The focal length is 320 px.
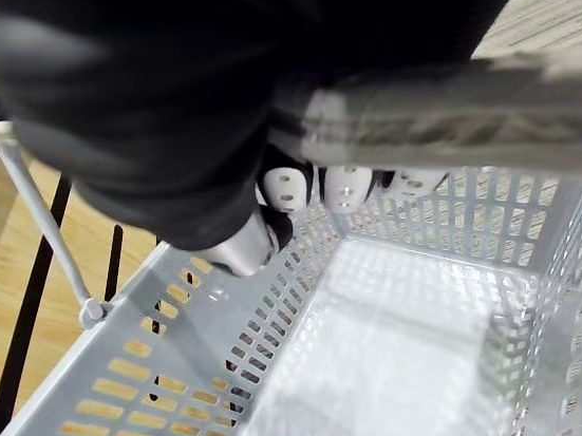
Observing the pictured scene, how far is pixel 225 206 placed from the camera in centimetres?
7.3

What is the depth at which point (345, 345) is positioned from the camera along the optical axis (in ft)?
1.033

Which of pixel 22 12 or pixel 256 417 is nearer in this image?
pixel 22 12

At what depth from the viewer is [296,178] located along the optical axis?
0.312 ft

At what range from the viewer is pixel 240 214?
0.081 meters

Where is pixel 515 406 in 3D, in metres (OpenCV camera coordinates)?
(0.172, 0.144, 0.245)

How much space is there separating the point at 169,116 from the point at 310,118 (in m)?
0.027

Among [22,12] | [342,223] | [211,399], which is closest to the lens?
[22,12]

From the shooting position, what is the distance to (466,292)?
304 millimetres

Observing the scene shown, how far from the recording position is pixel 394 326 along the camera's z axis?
31.0cm

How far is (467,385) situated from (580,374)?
14.2cm

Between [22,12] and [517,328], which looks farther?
[517,328]

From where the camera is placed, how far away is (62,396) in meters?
0.160

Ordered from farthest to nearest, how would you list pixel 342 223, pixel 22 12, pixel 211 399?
pixel 342 223
pixel 211 399
pixel 22 12

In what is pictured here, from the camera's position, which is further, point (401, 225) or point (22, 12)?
point (401, 225)

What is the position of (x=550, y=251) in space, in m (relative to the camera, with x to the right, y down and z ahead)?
(0.202, 0.026, 0.253)

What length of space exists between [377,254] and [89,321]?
0.281 m

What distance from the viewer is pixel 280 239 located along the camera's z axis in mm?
117

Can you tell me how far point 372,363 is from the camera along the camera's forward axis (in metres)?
0.298

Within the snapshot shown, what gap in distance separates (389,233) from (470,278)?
0.086m

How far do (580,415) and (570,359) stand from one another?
4.5cm

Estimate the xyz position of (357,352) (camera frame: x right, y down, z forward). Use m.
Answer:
(0.064, 0.129, 0.308)

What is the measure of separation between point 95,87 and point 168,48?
1.2cm
